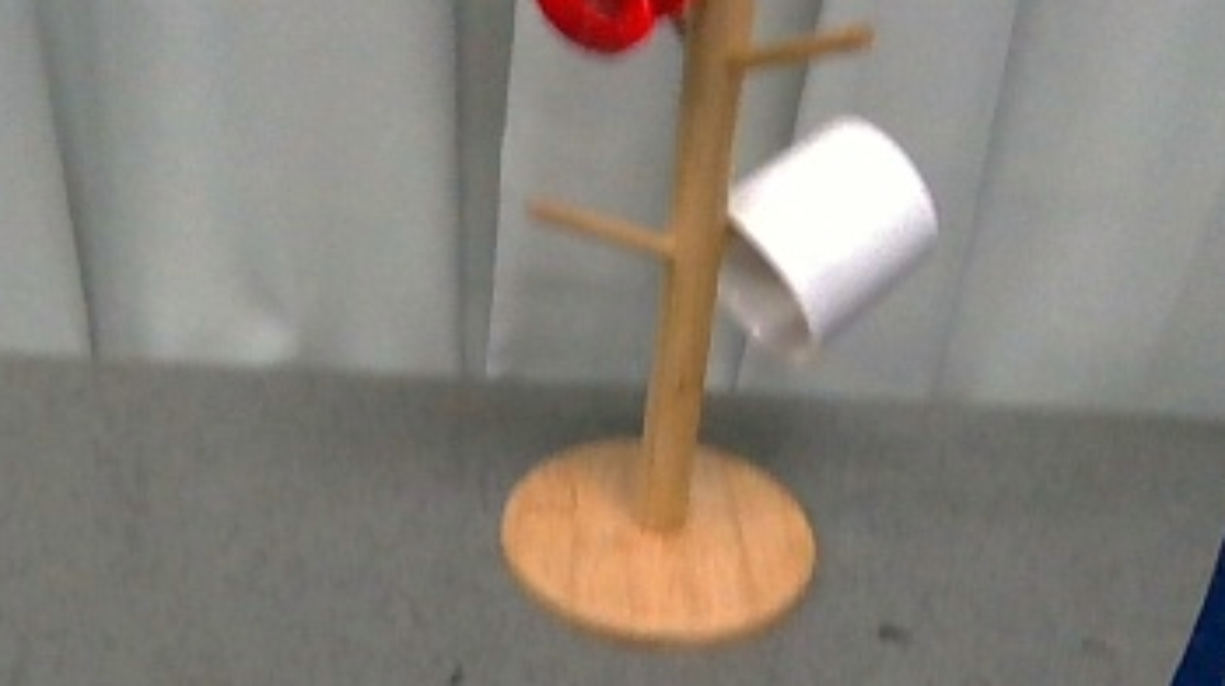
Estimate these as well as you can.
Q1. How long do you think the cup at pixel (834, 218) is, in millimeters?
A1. 89 mm

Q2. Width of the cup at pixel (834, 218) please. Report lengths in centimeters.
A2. 6.2 cm

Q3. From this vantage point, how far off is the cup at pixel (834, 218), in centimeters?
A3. 49.8 cm

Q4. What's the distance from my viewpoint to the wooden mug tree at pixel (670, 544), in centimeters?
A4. 57.2 cm

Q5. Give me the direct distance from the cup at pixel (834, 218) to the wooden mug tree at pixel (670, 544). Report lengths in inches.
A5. 5.8 in

